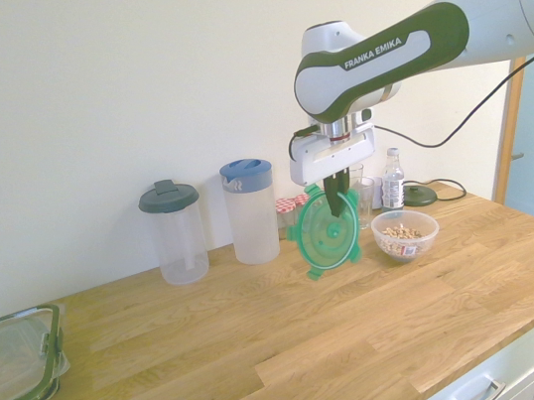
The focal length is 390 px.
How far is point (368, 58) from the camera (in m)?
0.479
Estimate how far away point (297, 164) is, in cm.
68.6
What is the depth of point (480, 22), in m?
0.411
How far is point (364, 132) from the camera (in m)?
0.769
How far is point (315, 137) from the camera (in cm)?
69.4
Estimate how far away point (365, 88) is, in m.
0.501
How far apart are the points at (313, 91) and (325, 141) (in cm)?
16.6
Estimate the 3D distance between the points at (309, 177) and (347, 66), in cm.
24.0
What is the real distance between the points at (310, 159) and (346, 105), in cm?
16.9
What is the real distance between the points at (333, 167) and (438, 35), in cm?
34.4
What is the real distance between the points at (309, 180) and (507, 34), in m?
0.383
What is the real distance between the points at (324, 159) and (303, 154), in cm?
5.2
